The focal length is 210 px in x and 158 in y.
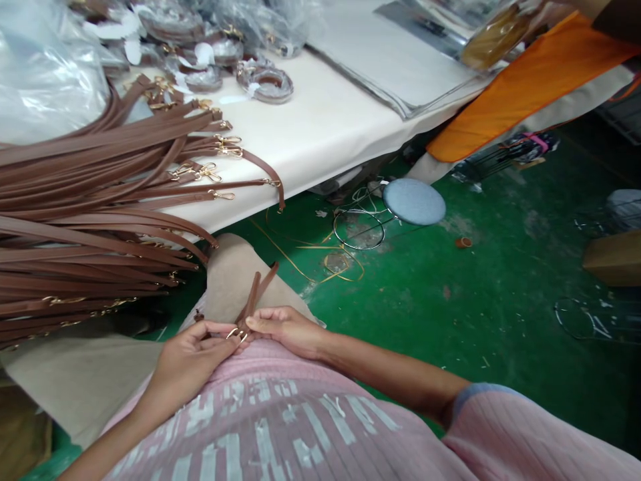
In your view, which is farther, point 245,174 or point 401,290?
point 401,290

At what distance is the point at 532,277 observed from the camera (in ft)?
6.296

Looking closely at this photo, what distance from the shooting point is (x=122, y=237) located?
245 millimetres

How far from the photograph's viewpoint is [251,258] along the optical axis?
494mm

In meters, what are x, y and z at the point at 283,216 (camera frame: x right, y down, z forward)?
(-0.208, -0.179, 1.131)

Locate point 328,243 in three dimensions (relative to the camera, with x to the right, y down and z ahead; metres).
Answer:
(0.036, 0.019, 1.195)

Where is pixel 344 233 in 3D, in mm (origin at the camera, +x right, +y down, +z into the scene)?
(130, -57, 1249)

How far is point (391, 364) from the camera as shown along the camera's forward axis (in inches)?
11.45

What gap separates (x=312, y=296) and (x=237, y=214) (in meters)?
0.801

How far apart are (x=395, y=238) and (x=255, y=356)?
4.214 ft

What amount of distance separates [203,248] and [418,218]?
31.48 inches

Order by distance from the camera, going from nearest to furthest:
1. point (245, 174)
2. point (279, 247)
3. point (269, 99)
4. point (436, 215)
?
point (245, 174)
point (269, 99)
point (436, 215)
point (279, 247)

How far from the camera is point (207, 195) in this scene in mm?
292

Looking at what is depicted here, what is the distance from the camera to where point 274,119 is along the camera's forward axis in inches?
16.01

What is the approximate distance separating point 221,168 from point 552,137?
7.214 ft

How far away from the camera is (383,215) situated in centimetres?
142.0

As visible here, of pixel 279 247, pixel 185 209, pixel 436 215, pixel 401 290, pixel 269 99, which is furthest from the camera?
pixel 401 290

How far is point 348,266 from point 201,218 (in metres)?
0.960

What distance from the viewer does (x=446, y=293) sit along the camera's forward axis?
142.9cm

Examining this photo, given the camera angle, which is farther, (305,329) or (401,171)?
(401,171)

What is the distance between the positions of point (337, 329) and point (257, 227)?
0.788 m

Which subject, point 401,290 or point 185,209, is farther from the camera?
point 401,290

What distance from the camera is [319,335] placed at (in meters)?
0.288
